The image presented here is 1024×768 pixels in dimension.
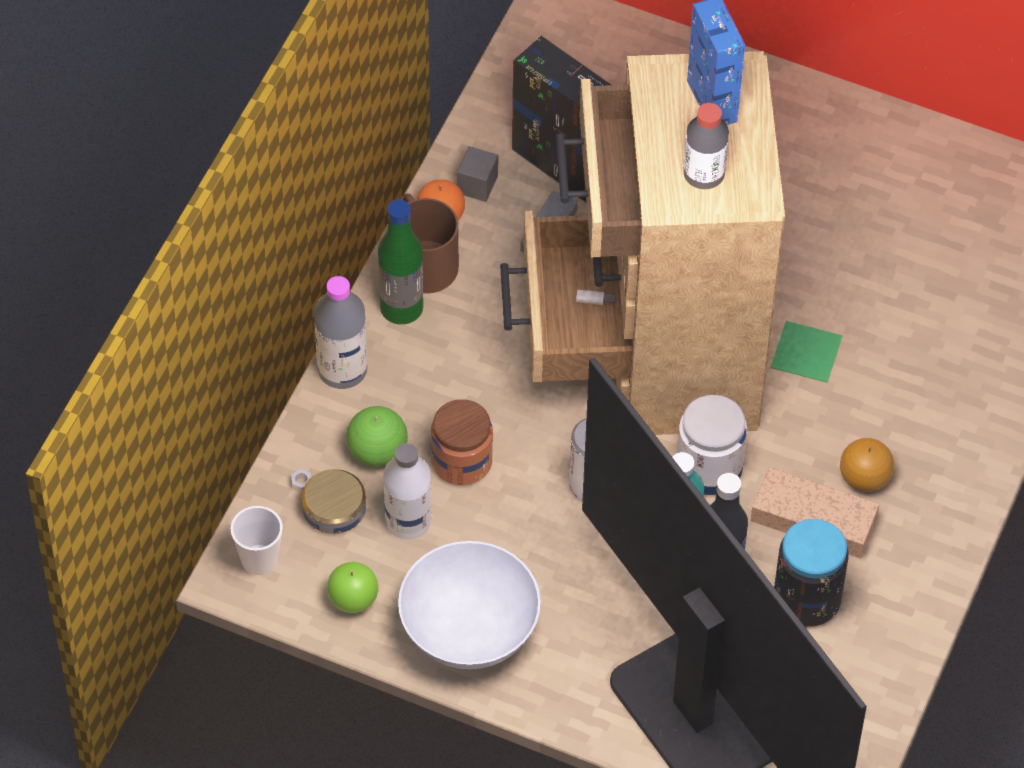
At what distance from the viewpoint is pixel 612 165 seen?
480.3 centimetres

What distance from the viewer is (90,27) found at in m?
6.219

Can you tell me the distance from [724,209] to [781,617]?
56.0cm

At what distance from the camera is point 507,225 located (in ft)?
17.174

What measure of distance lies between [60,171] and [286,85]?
99.1cm

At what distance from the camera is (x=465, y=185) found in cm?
524.0

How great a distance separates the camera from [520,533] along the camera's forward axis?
16.267 feet

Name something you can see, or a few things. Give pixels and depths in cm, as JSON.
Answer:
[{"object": "block", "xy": [477, 173], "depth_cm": 521.8}, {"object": "jar", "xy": [461, 442], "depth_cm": 492.1}]

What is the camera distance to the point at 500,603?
4888mm

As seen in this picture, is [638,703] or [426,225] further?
[426,225]

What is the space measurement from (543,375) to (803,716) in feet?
2.276

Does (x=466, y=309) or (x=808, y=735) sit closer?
(x=808, y=735)

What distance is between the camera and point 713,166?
15.195ft

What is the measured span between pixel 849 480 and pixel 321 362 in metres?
0.730

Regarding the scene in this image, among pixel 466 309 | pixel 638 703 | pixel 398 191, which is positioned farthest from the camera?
pixel 398 191

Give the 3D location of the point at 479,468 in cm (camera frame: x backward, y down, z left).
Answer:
(-497.1, 11.3, 4.3)

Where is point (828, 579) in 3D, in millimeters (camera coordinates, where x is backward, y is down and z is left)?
(-4786, 251, -406)

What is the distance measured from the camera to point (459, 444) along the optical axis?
491.9 cm
